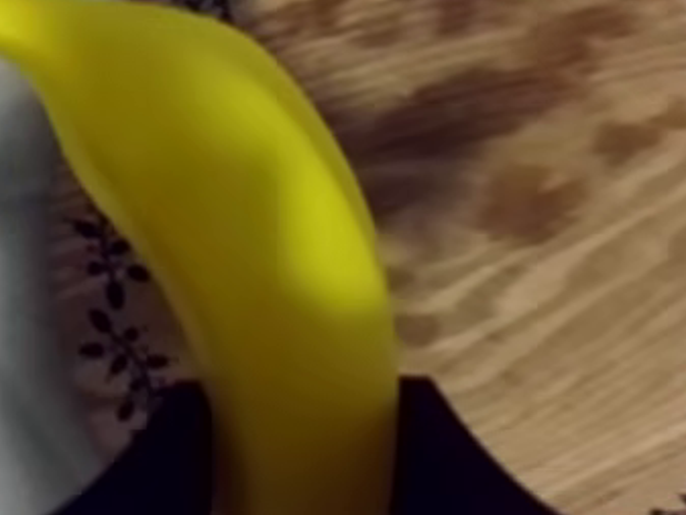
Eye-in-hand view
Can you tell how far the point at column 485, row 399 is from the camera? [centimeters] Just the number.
26.7
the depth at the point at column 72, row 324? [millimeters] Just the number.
229
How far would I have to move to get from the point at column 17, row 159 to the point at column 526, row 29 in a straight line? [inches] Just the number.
6.4
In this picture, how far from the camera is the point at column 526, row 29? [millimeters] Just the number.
238
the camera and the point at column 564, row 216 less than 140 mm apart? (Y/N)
N
